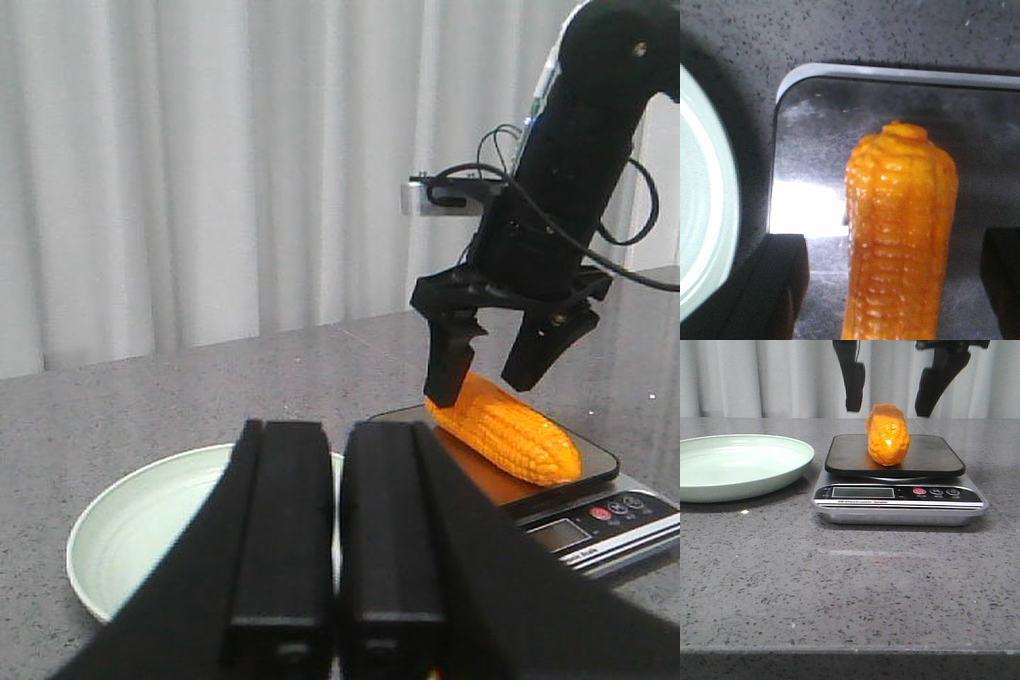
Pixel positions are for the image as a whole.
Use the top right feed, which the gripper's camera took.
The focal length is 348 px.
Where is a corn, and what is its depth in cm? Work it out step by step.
Pixel: (900, 234)
Endpoints: (849, 229), (950, 232)
Size in pixels = sqrt((950 - 849)^2 + (232 - 229)^2) = 101 px
Physical size: about 3.8 cm
Depth = focal length * physical size / size in pixels = 348 * 3.8 / 101 = 13.1 cm
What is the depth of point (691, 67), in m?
0.20
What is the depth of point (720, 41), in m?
0.20
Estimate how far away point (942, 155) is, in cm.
13.1
